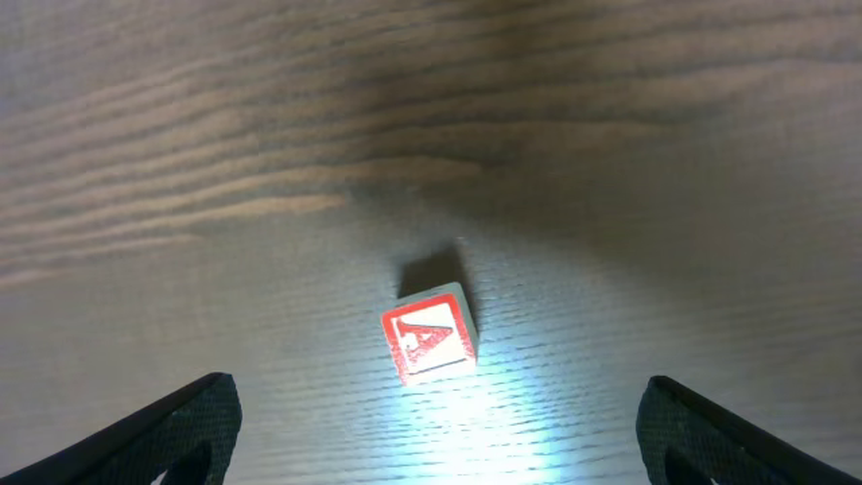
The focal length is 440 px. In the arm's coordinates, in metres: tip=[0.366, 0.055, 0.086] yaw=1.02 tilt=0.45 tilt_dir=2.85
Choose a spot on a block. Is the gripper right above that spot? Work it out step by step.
Block: at (428, 329)
Where the gripper would land: (454, 330)
Offset right in the picture ~ -0.009 m
Offset up in the picture ~ 0.000 m
Picture right, in the arm's axes = (cos(yaw), sin(yaw)) = (cos(1.02), sin(1.02)) = (0.523, 0.852)
Picture up, in the arm's axes = (-sin(yaw), cos(yaw)) = (-0.852, 0.523)
Move = offset right * picture right + offset up * picture up = -0.009 * (0.523, 0.852) + 0.000 * (-0.852, 0.523) = (-0.005, -0.008) m
Target = tip + move = (0.366, 0.055) + (-0.005, -0.008) = (0.361, 0.047) m
Length of the move = sqrt((-0.005)**2 + (-0.008)**2) = 0.009 m
Lined up (within 0.02 m)? 0.009 < 0.02, so yes
